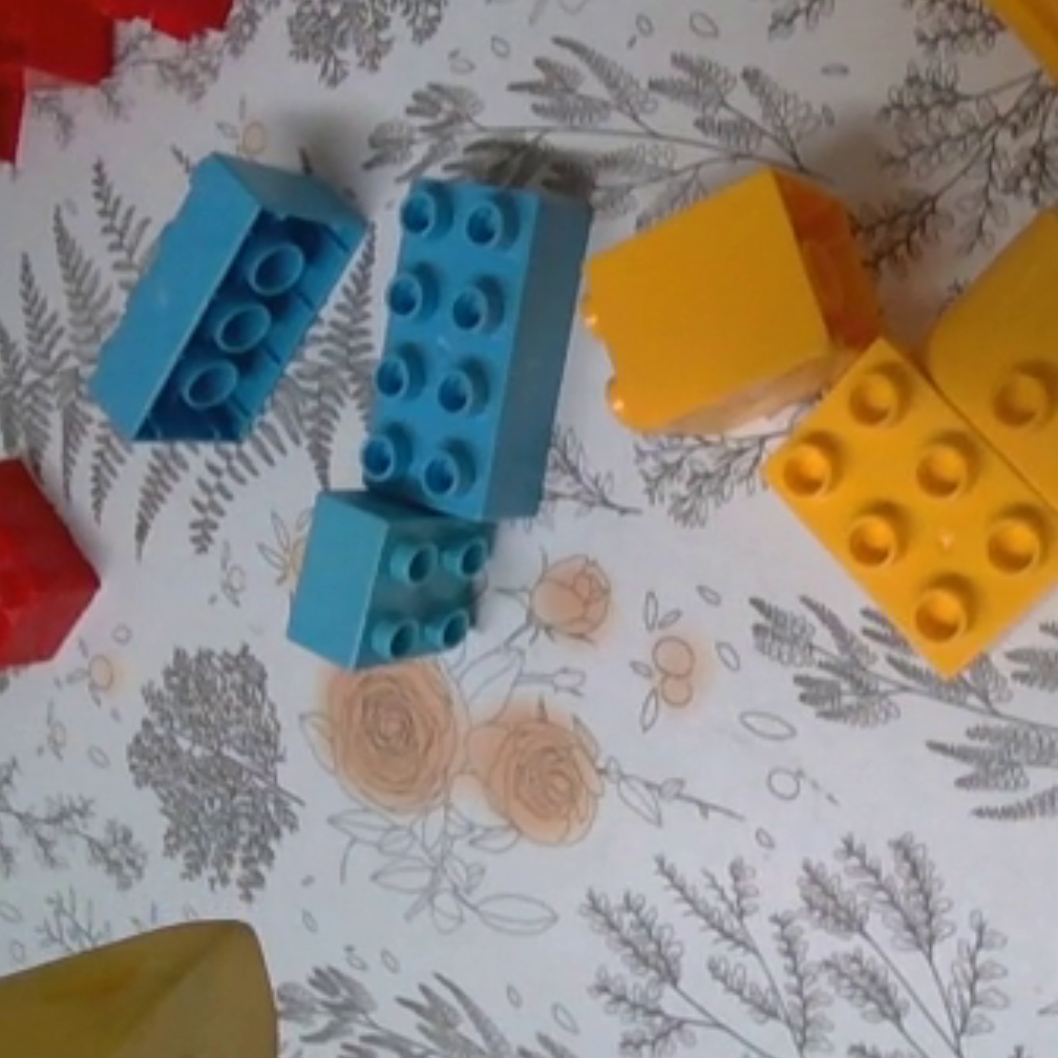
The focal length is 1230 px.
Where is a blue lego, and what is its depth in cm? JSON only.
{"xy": [262, 237], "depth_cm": 26.0}
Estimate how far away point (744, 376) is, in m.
0.198
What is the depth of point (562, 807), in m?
0.256
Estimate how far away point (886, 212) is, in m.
0.218
